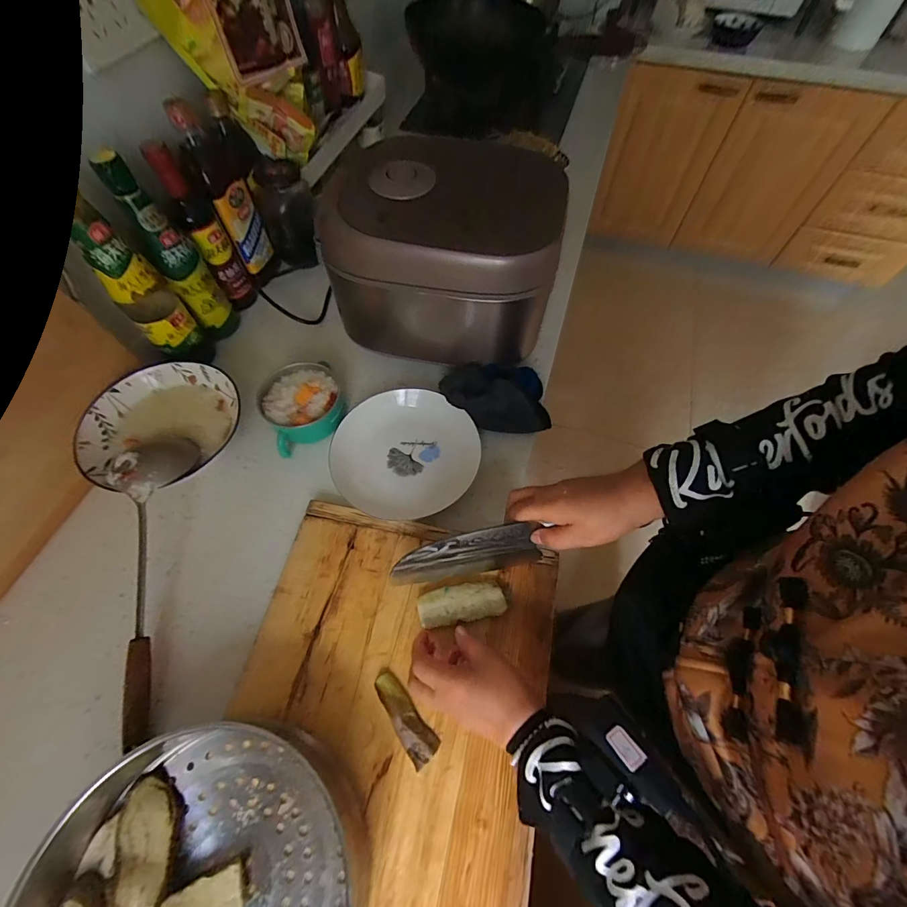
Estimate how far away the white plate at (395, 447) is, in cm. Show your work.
Endpoints: (328, 454), (481, 454)
True size ≈ 20.8 cm
Apparent size = 481 − 328 = 153 px
Focal length ≈ 400 px
Distance = focal length × true size / apparent size = 400 × 20.8 / 153 = 54.4 cm
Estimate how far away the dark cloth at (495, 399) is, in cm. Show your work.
Endpoints: (439, 390), (542, 393)
True size ≈ 14.7 cm
Apparent size = √((542 − 439)² + (393 − 390)²) = 103 px
Distance = focal length × true size / apparent size = 400 × 14.7 / 103 = 57.1 cm
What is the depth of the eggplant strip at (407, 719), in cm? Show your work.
Endpoints: (380, 670), (431, 759)
True size ≈ 10.2 cm
Apparent size = √((431 − 380)² + (759 − 670)²) = 103 px
Distance = focal length × true size / apparent size = 400 × 10.2 / 103 = 39.6 cm
